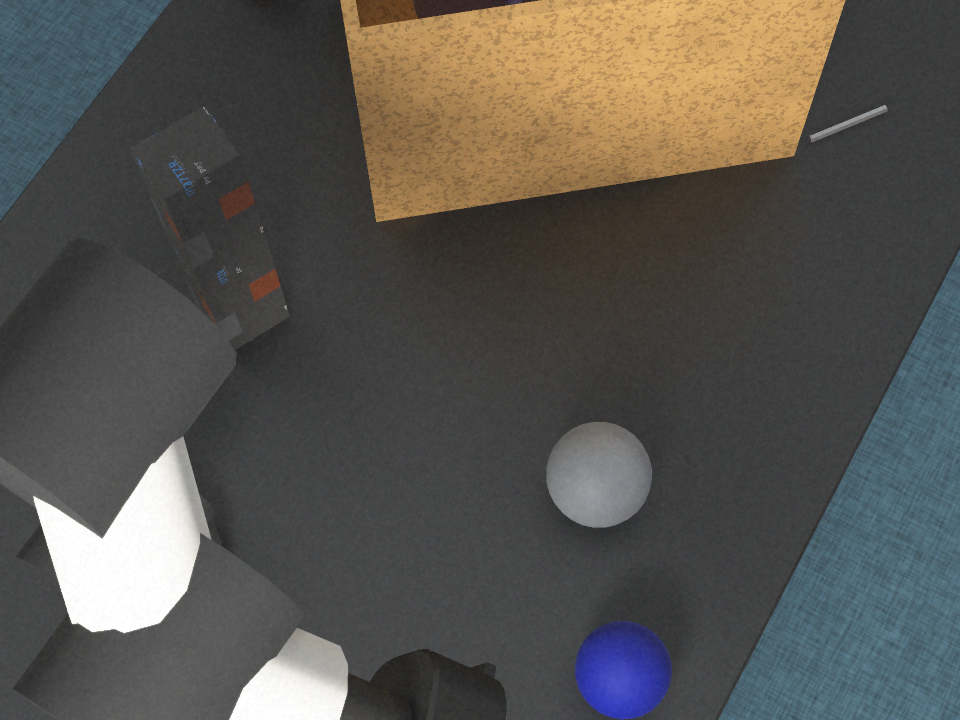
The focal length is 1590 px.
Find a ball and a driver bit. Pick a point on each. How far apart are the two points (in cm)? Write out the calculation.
Ball: pixel (623, 670), depth ≈ 93.0 cm
Driver bit: pixel (848, 123), depth ≈ 113.1 cm
Gap in the image plane ≈ 39.3 cm
Depth gap = 113.1 - 93.0 = 20.1 cm
Distance = sqrt(gap in the image plane^2 + depth gap^2) = sqrt(39.3^2 + 20.1^2) = 44.1 cm
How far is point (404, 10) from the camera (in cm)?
117.7
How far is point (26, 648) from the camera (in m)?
0.999
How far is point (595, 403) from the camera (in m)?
1.057
